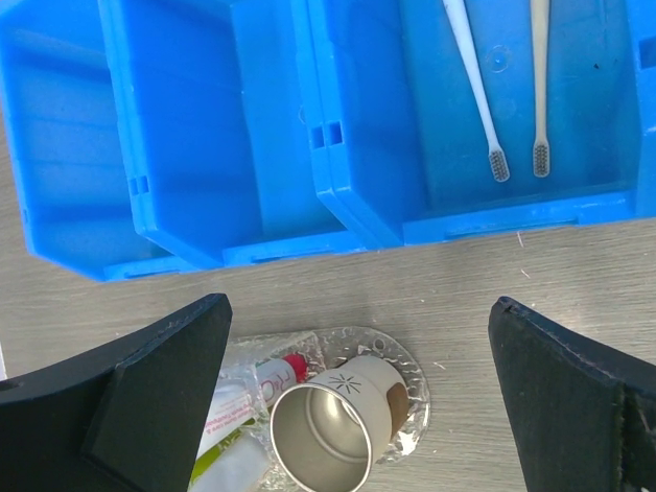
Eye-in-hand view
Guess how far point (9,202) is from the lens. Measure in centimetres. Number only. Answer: 62.1
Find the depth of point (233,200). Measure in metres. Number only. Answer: 0.378
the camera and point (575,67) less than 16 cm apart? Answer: no
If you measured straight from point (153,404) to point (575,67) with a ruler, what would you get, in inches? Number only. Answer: 11.5
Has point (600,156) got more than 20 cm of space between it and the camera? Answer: yes
